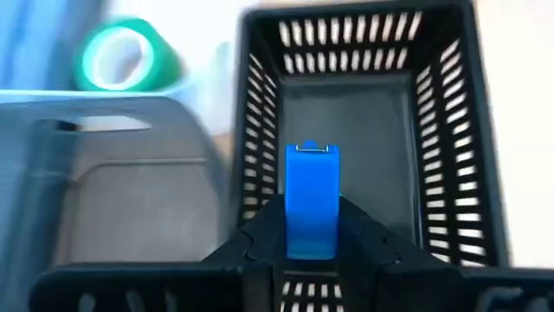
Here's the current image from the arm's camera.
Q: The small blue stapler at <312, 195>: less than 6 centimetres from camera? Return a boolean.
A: false
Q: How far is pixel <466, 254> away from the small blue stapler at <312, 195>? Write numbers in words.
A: eight centimetres
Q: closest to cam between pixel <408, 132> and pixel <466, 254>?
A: pixel <466, 254>
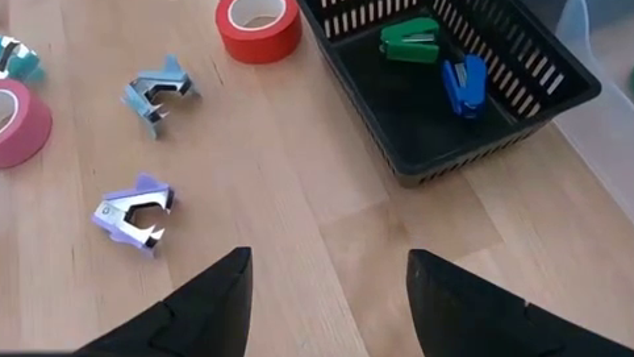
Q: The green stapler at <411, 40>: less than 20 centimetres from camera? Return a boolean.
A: false
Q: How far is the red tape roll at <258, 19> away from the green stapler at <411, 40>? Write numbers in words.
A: twelve centimetres
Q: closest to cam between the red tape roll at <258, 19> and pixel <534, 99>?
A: pixel <534, 99>
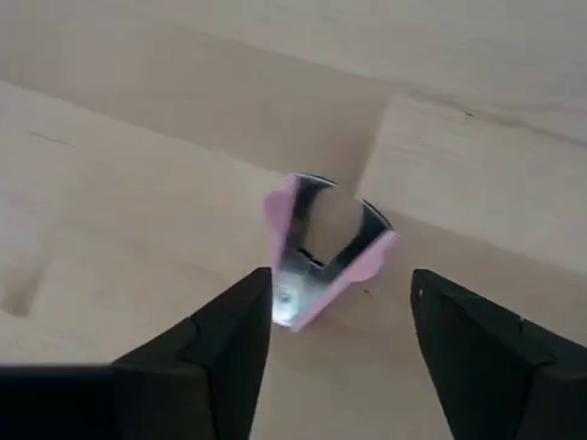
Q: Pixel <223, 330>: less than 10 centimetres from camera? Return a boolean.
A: true
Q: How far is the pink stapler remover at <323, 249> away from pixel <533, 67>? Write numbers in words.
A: eleven centimetres
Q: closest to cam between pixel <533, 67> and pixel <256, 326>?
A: pixel <256, 326>
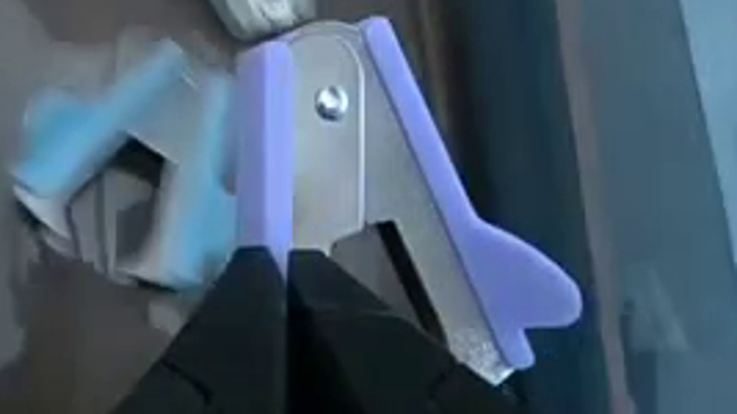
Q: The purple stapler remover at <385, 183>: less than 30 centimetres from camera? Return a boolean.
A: true
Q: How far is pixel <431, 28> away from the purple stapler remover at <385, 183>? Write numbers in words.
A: twelve centimetres
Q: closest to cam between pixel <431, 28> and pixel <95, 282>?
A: pixel <95, 282>
